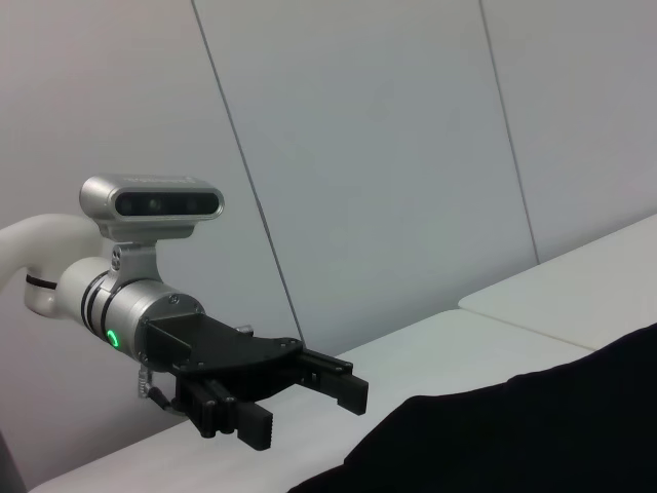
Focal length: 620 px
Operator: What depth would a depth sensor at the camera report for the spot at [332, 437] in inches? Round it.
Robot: 25
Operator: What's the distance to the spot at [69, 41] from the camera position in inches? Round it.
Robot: 29
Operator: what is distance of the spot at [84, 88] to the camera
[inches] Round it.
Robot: 30
